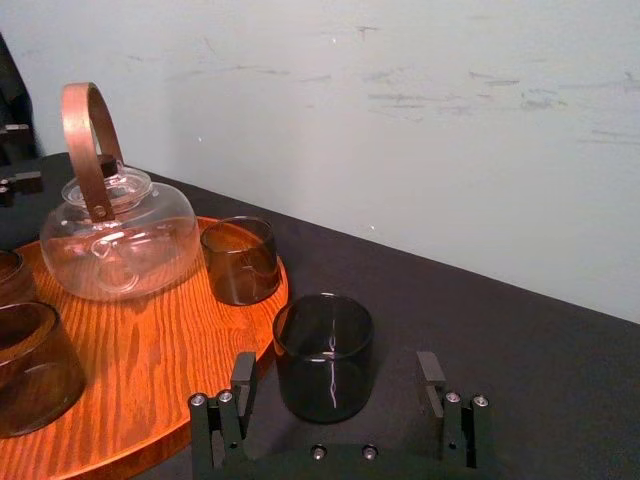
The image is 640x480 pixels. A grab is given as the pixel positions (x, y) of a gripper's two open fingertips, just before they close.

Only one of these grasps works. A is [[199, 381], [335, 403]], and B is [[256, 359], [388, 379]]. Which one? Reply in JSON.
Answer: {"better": "B", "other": "finger_hits_object"}

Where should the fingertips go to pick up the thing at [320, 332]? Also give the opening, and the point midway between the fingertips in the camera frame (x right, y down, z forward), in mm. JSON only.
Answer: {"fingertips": [[259, 359], [386, 355]], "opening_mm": 86, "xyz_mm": [1, 75, 266]}

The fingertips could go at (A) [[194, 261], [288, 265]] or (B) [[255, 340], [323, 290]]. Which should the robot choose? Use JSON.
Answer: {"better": "A", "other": "slips"}

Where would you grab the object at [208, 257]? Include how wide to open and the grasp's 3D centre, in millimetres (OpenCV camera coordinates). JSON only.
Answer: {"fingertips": [[200, 258], [285, 262]], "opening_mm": 81, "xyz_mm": [-74, 13, 364]}

